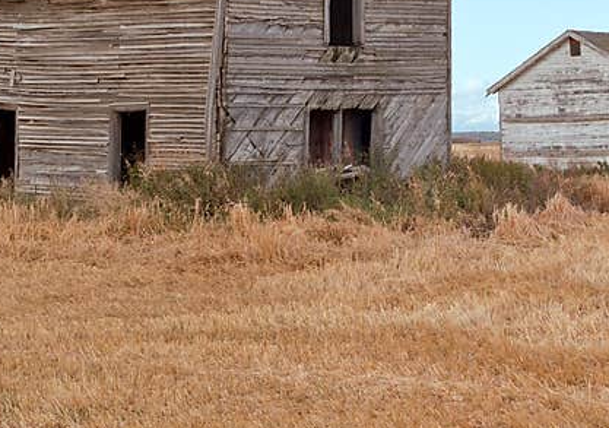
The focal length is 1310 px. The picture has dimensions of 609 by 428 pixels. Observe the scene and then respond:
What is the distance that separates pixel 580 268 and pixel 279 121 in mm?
7911

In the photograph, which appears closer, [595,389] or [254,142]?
[595,389]

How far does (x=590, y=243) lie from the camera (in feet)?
56.1

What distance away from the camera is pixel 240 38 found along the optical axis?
2109 cm

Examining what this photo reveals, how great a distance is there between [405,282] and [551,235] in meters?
4.86

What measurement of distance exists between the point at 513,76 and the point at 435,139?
1824 cm

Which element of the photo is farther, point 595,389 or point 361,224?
point 361,224

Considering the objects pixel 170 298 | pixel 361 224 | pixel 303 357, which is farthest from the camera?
pixel 361 224

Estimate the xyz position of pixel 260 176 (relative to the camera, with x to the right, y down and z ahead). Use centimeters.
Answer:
(-69, -61, 2110)

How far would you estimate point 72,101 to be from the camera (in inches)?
896

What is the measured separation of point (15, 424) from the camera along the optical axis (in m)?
8.55

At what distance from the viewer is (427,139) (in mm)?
23770

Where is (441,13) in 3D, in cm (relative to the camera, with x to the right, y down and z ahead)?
(250, -365, 2381)

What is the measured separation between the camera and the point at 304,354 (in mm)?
10630

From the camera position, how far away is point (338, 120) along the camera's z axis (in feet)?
73.4

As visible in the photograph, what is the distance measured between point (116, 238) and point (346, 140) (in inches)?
231

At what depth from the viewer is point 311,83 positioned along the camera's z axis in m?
22.0

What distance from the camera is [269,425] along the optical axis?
8.24 metres

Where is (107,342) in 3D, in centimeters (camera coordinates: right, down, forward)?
(-164, 108, 1126)

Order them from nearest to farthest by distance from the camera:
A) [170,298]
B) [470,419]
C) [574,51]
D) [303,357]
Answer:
[470,419], [303,357], [170,298], [574,51]

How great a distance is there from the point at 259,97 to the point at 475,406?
13.2 meters

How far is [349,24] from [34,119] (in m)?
5.71

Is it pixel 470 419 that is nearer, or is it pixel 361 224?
pixel 470 419
